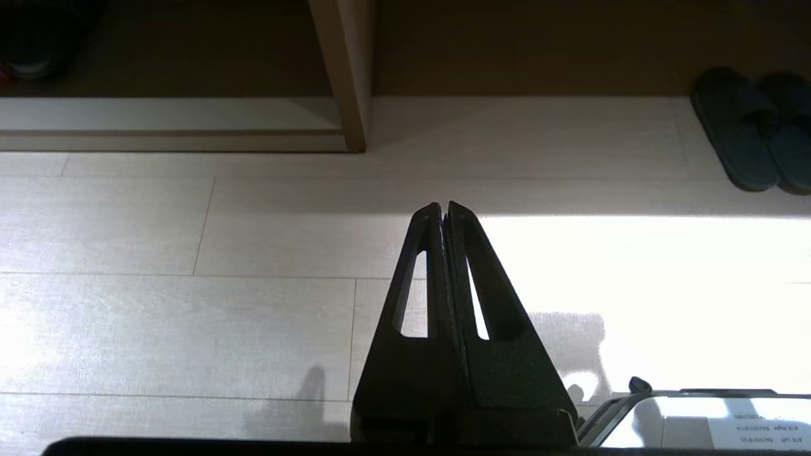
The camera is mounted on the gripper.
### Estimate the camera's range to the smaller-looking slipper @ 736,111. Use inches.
Approximately 29.4 inches.

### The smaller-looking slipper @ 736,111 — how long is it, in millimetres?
Looks like 252 millimetres.

